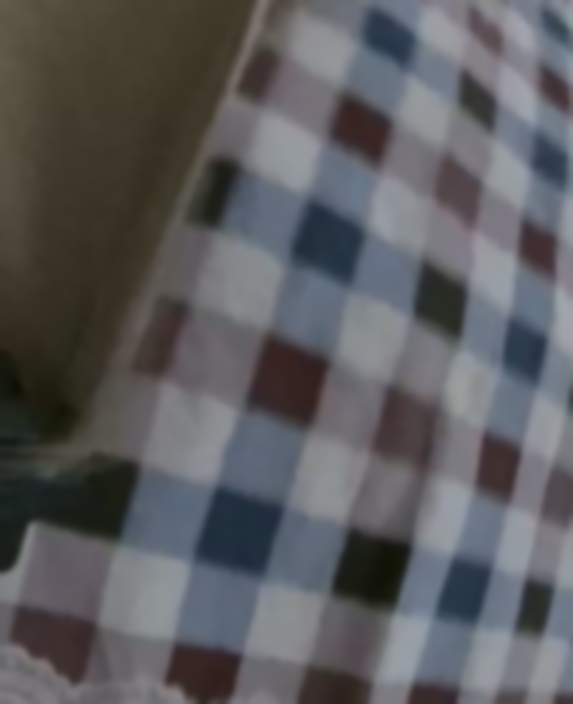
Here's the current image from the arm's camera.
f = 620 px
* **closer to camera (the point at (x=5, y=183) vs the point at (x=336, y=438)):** the point at (x=5, y=183)
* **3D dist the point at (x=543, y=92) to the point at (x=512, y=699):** 11.0 inches
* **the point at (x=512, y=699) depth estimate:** 8.7 inches
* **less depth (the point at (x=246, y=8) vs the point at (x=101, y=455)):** the point at (x=101, y=455)
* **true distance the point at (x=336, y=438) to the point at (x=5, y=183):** 5.0 inches
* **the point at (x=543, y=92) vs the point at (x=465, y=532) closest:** the point at (x=465, y=532)
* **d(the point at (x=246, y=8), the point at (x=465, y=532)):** 8.0 inches
